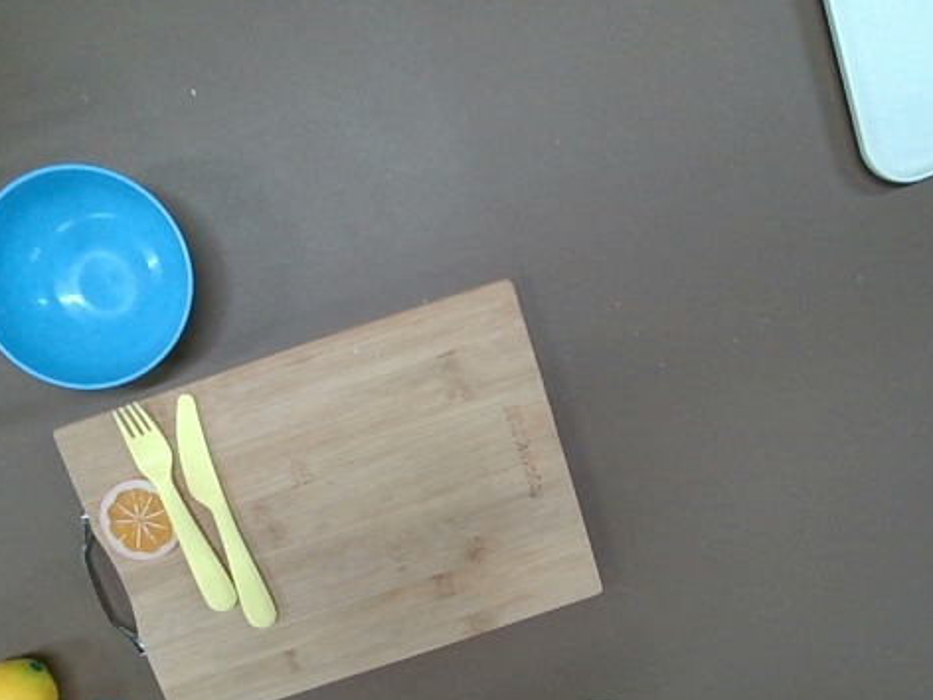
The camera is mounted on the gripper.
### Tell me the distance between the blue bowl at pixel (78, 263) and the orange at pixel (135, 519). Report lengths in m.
0.175 metres or so.

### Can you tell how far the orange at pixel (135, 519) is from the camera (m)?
Close to 0.527 metres.

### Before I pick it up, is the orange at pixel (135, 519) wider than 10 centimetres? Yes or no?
no

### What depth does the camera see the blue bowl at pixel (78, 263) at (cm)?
49.8 centimetres from the camera.

